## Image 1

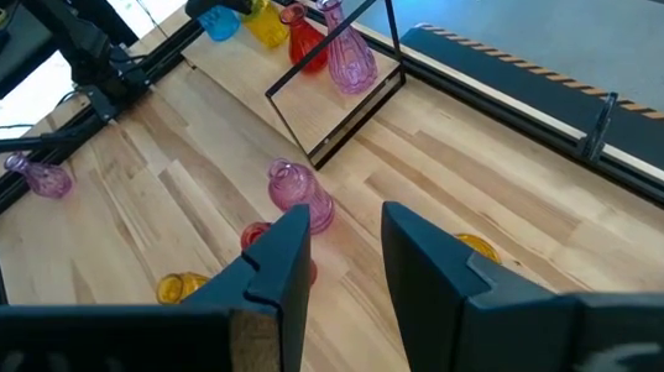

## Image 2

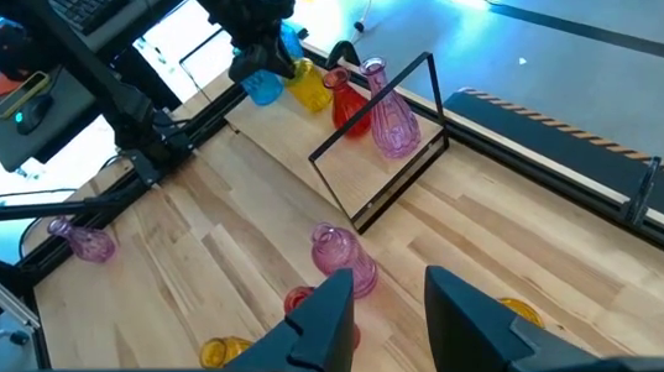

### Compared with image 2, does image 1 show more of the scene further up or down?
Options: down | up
down

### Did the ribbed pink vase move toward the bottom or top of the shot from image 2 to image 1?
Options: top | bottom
top

